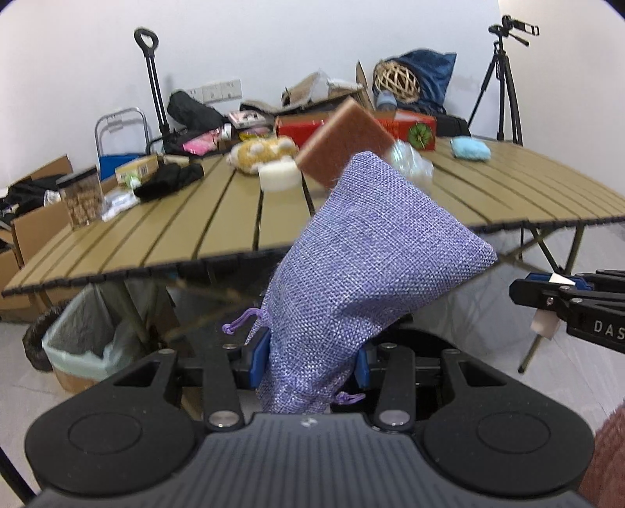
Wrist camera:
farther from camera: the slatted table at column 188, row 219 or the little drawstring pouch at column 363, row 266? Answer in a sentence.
Of the slatted table at column 188, row 219 and the little drawstring pouch at column 363, row 266, the one farther from the camera is the slatted table.
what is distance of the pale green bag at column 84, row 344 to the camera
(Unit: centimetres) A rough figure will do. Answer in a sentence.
Along the camera's viewing axis, the pale green bag at column 84, row 344 is 47 centimetres out.
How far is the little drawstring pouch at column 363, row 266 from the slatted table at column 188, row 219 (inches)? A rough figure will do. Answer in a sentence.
The segment joining the little drawstring pouch at column 363, row 266 and the slatted table at column 188, row 219 has a length of 11 inches.
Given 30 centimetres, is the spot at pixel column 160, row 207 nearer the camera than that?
no
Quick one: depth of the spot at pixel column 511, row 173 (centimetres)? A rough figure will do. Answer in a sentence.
The spot at pixel column 511, row 173 has a depth from the camera of 42 centimetres.
